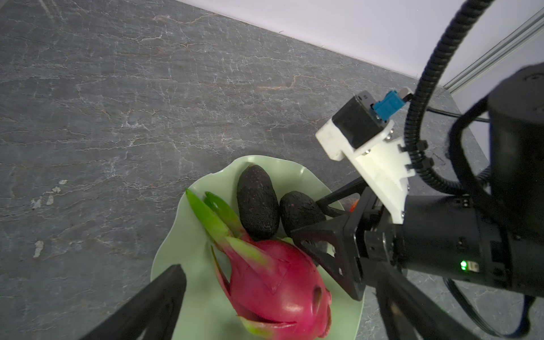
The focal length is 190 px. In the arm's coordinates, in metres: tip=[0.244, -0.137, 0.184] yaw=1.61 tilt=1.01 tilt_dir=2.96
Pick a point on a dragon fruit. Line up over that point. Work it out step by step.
Dragon fruit: pixel (278, 295)
Spot straight below the gripper: (236, 279)
Error right in the image ≈ 0.034 m
Error up in the image ≈ -0.012 m
Image right, in the arm's axes = (cos(yaw), sin(yaw)) = (cos(1.61), sin(1.61)) = (-0.039, 0.999)
Image up, in the arm's axes = (-sin(yaw), cos(yaw)) = (-0.999, -0.039)
Move = error right * image right + error up * image up = 0.034 * (-0.039, 0.999) + (-0.012) * (-0.999, -0.039) = (0.011, 0.034) m
Goal = tip + move = (0.244, -0.137) + (0.011, 0.034) = (0.255, -0.103) m
Length of the move = sqrt(0.011^2 + 0.034^2) = 0.036 m
Lined up before moving (within 0.02 m)? 0.036 >= 0.02, so no
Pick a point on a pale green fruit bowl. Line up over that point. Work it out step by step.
Pale green fruit bowl: pixel (208, 320)
Spot straight below the gripper: (236, 279)
Error right in the image ≈ -0.019 m
Error up in the image ≈ -0.033 m
Image right, in the arm's axes = (cos(yaw), sin(yaw)) = (cos(1.61), sin(1.61)) = (-0.039, 0.999)
Image up, in the arm's axes = (-sin(yaw), cos(yaw)) = (-0.999, -0.039)
Move = error right * image right + error up * image up = -0.019 * (-0.039, 0.999) + (-0.033) * (-0.999, -0.039) = (0.034, -0.018) m
Goal = tip + move = (0.244, -0.137) + (0.034, -0.018) = (0.278, -0.155) m
Length of the move = sqrt(0.034^2 + (-0.018)^2) = 0.038 m
Lined up before moving (within 0.02 m)? 0.038 >= 0.02, so no
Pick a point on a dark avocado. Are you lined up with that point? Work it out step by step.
Dark avocado: pixel (255, 194)
Spot straight below the gripper: (236, 279)
Error right in the image ≈ 0.014 m
Error up in the image ≈ 0.081 m
Image right, in the arm's axes = (cos(yaw), sin(yaw)) = (cos(1.61), sin(1.61)) = (-0.039, 0.999)
Image up, in the arm's axes = (-sin(yaw), cos(yaw)) = (-0.999, -0.039)
Move = error right * image right + error up * image up = 0.014 * (-0.039, 0.999) + 0.081 * (-0.999, -0.039) = (-0.081, 0.011) m
Goal = tip + move = (0.244, -0.137) + (-0.081, 0.011) = (0.163, -0.126) m
Length of the move = sqrt((-0.081)^2 + 0.011^2) = 0.082 m
Lined up (within 0.02 m)? 0.082 >= 0.02, so no
